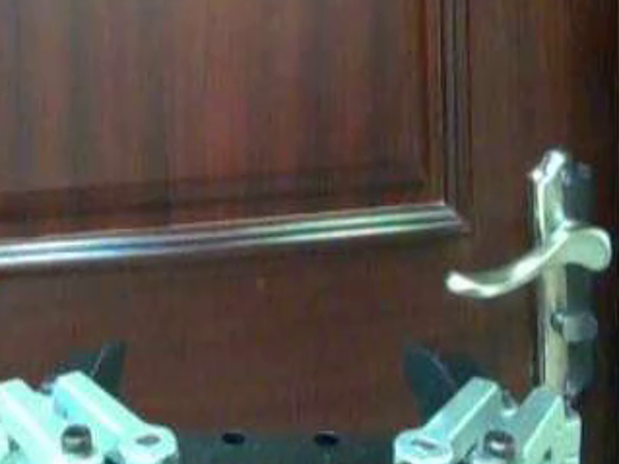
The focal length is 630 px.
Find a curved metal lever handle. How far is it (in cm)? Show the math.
Location: (577, 245)
Edge pixels: (447, 280), (609, 239)
Span in the image = sqrt((609 - 447)^2 + (280 - 239)^2) = 167 px
Real span ≈ 11.3 cm
Depth = focal length * real span / span in the image = 630 * 11.3 / 167 = 42.6 cm
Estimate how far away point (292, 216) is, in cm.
47.6
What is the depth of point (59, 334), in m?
0.475
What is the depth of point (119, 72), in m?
0.469
